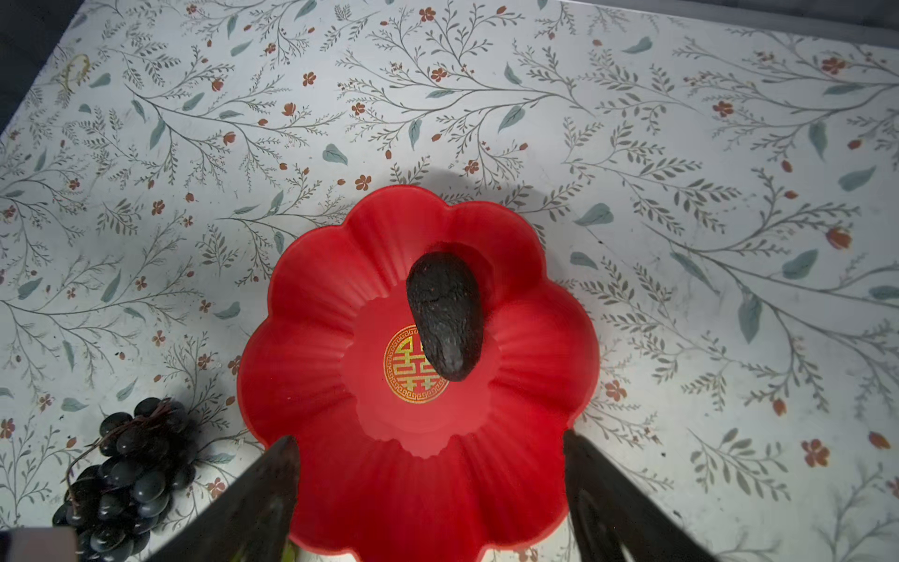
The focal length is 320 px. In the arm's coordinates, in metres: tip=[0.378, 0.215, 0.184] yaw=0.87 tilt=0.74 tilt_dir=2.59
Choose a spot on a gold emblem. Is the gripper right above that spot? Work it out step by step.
Gold emblem: at (413, 379)
Spot straight below the gripper: (460, 398)
Offset right in the picture: about -0.039 m
Offset up in the picture: about 0.013 m
Picture right, in the arm's axes = (cos(yaw), sin(yaw)) = (cos(0.87), sin(0.87)) = (0.645, 0.764)
Picture up, in the arm's axes = (-sin(yaw), cos(yaw)) = (-0.764, 0.645)
Move = offset right * picture right + offset up * picture up = -0.039 * (0.645, 0.764) + 0.013 * (-0.764, 0.645) = (-0.035, -0.021) m
Target = tip + move = (0.378, 0.215) + (-0.035, -0.021) = (0.343, 0.194) m
Length of the move = sqrt((-0.035)^2 + (-0.021)^2) = 0.041 m
Lined up (within 0.02 m)? 0.041 >= 0.02, so no
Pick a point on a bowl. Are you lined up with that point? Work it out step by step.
Bowl: at (432, 471)
Spot straight below the gripper: (460, 398)
Offset right in the picture: about -0.023 m
Offset up in the picture: about -0.049 m
Picture right, in the arm's axes = (cos(yaw), sin(yaw)) = (cos(0.87), sin(0.87)) = (0.645, 0.764)
Picture up, in the arm's axes = (-sin(yaw), cos(yaw)) = (-0.764, 0.645)
Move = offset right * picture right + offset up * picture up = -0.023 * (0.645, 0.764) + (-0.049) * (-0.764, 0.645) = (0.023, -0.049) m
Target = tip + move = (0.378, 0.215) + (0.023, -0.049) = (0.401, 0.166) m
Length of the move = sqrt(0.023^2 + (-0.049)^2) = 0.054 m
Lined up (within 0.02 m)? 0.054 >= 0.02, so no
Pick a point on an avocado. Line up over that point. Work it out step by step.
Avocado: at (441, 285)
Spot straight below the gripper: (460, 398)
Offset right in the picture: about -0.009 m
Offset up in the picture: about 0.075 m
Picture right, in the arm's axes = (cos(yaw), sin(yaw)) = (cos(0.87), sin(0.87)) = (0.645, 0.764)
Picture up, in the arm's axes = (-sin(yaw), cos(yaw)) = (-0.764, 0.645)
Move = offset right * picture right + offset up * picture up = -0.009 * (0.645, 0.764) + 0.075 * (-0.764, 0.645) = (-0.063, 0.041) m
Target = tip + move = (0.378, 0.215) + (-0.063, 0.041) = (0.315, 0.256) m
Length of the move = sqrt((-0.063)^2 + 0.041^2) = 0.075 m
Lined up before the move (within 0.02 m)? 0.075 >= 0.02, so no
